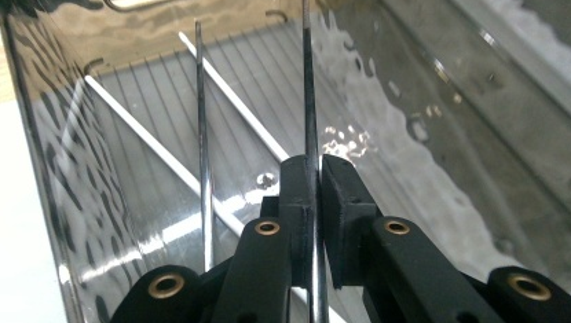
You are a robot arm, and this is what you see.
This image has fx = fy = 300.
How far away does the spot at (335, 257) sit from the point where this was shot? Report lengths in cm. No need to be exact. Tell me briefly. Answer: The depth of the spot at (335, 257) is 8 cm.
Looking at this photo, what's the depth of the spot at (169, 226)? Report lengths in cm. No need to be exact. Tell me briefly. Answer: The spot at (169, 226) is at a depth of 16 cm.
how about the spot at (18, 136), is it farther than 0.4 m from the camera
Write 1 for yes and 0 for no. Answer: 0
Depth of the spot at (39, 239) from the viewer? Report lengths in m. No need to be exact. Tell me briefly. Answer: Looking through the camera, the spot at (39, 239) is about 0.15 m away.
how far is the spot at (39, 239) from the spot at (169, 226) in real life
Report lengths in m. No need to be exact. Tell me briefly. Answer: Measured point to point, the spot at (169, 226) and the spot at (39, 239) are 0.06 m apart.
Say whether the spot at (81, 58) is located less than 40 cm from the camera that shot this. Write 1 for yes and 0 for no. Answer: 1
